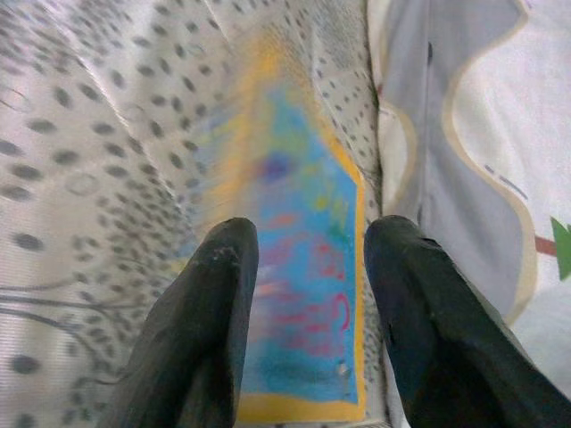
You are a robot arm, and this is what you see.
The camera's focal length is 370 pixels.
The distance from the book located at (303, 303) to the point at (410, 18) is 289 mm.
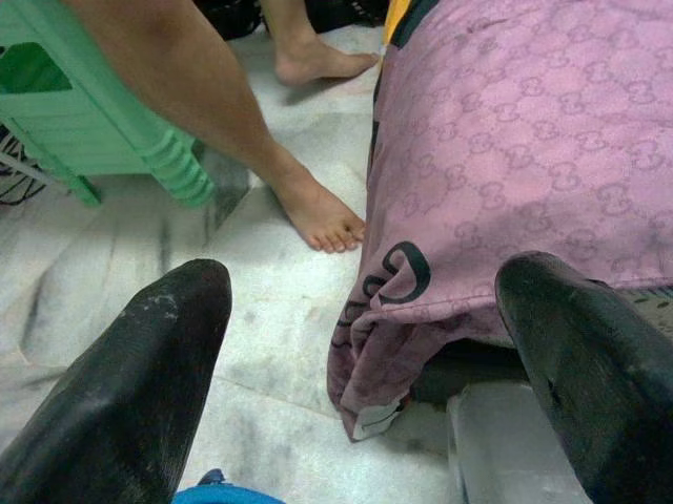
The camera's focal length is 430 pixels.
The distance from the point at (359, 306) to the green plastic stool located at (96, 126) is 662 mm.
